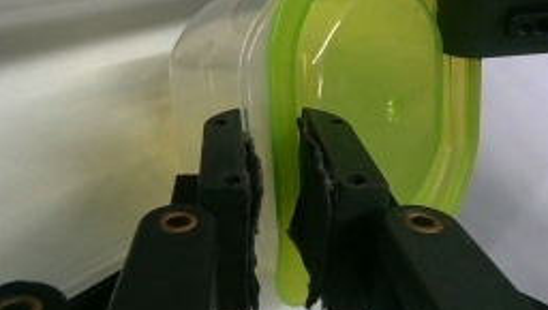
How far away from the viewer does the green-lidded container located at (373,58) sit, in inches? It's roughly 5.7 inches from the lens.
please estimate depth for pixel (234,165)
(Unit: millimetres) 85 millimetres from the camera.
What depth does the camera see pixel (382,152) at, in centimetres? Its depth is about 16.0 centimetres.
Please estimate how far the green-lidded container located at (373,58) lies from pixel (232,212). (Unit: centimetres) 8.5 centimetres or so.
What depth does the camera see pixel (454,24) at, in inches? About 5.5 inches.
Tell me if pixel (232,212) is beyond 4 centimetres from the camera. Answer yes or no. yes
